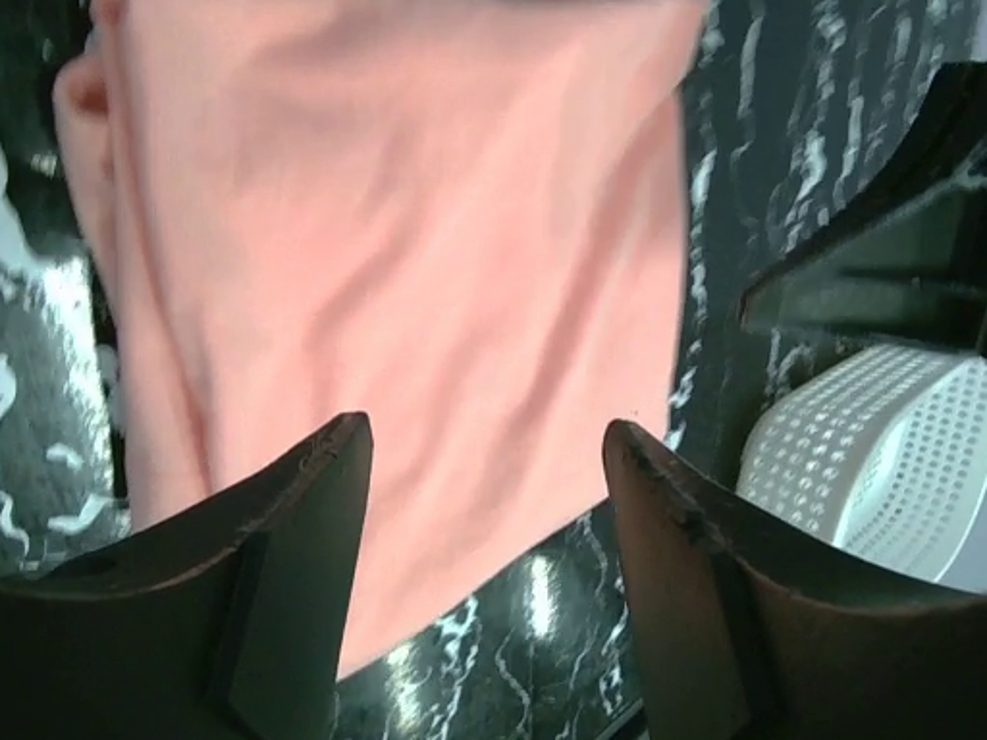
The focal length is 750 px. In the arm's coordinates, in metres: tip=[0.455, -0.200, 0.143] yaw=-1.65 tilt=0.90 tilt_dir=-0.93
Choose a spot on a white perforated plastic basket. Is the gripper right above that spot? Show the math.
White perforated plastic basket: pixel (872, 457)
Going straight down, the gripper lands at: (253, 321)
Error right in the picture ≈ 0.354 m
Error up in the picture ≈ -0.144 m
Picture right, in the arm's axes = (cos(yaw), sin(yaw)) = (cos(-1.65), sin(-1.65)) = (-0.079, -0.997)
Picture up, in the arm's axes = (-sin(yaw), cos(yaw)) = (0.997, -0.079)
Move = error right * picture right + error up * picture up = 0.354 * (-0.079, -0.997) + (-0.144) * (0.997, -0.079) = (-0.172, -0.342) m
Goal = tip + move = (0.455, -0.200) + (-0.172, -0.342) = (0.283, -0.542) m
Length of the move = sqrt((-0.172)^2 + (-0.342)^2) = 0.383 m
Lined up (within 0.02 m)? 0.383 >= 0.02, so no
